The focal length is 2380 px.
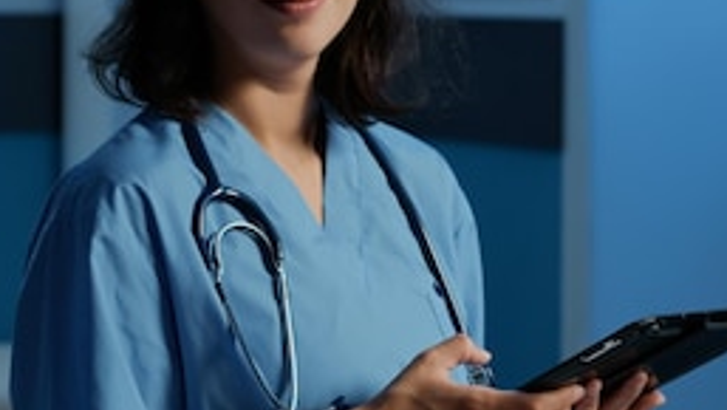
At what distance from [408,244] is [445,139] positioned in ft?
6.94

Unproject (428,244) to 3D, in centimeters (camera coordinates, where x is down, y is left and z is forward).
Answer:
(3, -5, 167)

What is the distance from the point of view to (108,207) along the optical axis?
4.91 feet

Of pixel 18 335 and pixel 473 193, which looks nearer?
pixel 18 335

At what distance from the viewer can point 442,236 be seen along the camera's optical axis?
1.71 meters

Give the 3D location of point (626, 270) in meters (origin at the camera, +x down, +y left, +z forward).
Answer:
(0.09, -0.37, 3.38)

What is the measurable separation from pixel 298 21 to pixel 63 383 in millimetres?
273

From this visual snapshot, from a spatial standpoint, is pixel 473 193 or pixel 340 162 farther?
pixel 473 193

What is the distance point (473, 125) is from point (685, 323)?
88.2 inches

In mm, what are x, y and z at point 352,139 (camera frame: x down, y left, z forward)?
(-46, 8, 1685)

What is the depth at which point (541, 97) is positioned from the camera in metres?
3.52

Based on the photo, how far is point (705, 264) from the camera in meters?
3.21

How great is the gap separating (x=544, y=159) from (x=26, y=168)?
3.15ft

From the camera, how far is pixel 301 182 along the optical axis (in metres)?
1.64

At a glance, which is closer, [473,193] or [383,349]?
[383,349]

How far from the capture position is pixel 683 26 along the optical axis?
10.6ft

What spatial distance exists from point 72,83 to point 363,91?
2301mm

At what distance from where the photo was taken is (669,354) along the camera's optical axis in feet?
4.97

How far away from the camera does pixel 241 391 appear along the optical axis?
4.91 feet

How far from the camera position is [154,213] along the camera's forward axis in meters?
1.51

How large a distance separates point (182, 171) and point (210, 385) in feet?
0.47
